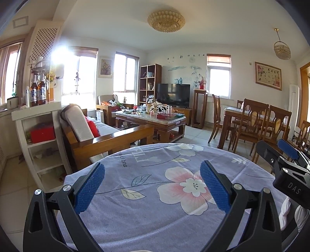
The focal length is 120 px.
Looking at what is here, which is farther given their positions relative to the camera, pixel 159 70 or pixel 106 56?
pixel 159 70

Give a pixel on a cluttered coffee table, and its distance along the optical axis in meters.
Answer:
(153,118), 2.084 meters

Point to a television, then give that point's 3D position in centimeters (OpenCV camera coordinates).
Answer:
(173,95), at (68.6, -110.9, 368.4)

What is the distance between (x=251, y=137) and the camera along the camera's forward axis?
140.3cm

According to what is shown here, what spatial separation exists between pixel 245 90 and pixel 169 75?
2.59 m

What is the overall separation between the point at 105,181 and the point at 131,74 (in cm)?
444.7

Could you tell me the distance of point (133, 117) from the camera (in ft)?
7.22

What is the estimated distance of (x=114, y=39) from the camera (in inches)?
111.93

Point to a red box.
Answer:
(43, 132)

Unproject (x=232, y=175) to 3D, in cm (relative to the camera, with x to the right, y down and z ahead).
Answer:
(22.5, 12.7, 26.3)

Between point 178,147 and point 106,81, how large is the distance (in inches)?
141.00

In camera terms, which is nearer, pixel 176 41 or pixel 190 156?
pixel 190 156

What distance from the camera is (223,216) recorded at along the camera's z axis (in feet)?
0.48

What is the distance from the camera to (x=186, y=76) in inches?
139.90

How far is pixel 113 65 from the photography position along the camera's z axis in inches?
129.50

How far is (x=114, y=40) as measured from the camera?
293.4 centimetres

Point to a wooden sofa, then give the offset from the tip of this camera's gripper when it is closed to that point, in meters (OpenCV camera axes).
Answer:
(108, 135), offset (-0.347, 0.013, 0.785)

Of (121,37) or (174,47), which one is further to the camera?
(174,47)

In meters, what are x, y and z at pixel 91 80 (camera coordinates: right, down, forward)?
(-1.716, -1.413, 2.895)

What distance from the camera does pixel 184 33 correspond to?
240.7 centimetres

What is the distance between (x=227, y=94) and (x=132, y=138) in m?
3.28
